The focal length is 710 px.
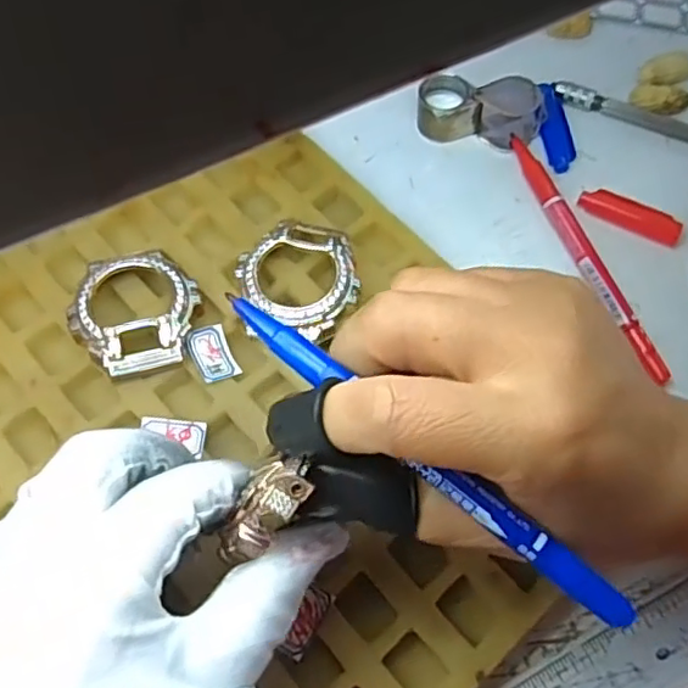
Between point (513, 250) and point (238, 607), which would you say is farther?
point (513, 250)

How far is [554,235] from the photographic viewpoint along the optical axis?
316mm

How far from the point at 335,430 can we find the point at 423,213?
0.579ft

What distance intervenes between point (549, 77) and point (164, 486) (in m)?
0.283

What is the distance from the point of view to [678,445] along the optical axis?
19.7 centimetres

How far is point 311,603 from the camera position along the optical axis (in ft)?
0.785

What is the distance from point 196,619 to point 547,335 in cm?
11.6

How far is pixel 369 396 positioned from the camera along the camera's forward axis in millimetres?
169

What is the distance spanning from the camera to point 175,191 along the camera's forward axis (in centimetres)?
31.2

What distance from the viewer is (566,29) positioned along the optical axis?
36.2 centimetres

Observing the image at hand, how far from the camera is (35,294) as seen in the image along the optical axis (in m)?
0.291

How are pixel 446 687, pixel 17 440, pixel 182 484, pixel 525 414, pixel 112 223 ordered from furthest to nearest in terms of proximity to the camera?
1. pixel 112 223
2. pixel 17 440
3. pixel 446 687
4. pixel 182 484
5. pixel 525 414

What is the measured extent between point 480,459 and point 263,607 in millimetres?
70

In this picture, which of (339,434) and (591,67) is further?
(591,67)

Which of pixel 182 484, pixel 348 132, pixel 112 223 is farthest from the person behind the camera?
pixel 348 132

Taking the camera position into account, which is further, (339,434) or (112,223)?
(112,223)

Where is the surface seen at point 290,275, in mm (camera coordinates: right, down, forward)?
(-22, -28, 295)

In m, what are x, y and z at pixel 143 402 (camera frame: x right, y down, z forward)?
(-0.076, 0.022, 0.272)

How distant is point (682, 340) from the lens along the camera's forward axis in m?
0.301

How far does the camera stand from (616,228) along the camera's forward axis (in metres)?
0.319

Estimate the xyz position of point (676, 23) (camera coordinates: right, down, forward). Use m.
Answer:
(0.175, -0.168, 0.369)

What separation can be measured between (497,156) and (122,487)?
0.783ft

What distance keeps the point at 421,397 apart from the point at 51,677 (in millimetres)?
104
